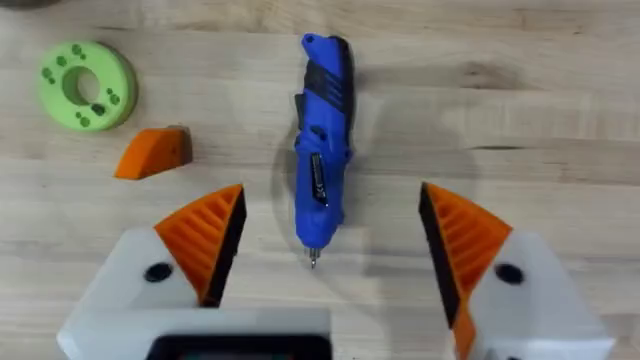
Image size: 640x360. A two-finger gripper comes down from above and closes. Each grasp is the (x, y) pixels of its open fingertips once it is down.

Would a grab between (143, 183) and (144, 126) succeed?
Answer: Yes

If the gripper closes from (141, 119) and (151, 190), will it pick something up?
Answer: Yes

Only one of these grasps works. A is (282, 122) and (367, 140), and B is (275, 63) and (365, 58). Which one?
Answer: A

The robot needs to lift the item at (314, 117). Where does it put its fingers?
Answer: [[285, 143], [362, 144]]

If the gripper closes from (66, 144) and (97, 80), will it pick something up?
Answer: Yes

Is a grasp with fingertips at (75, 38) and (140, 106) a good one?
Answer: Yes

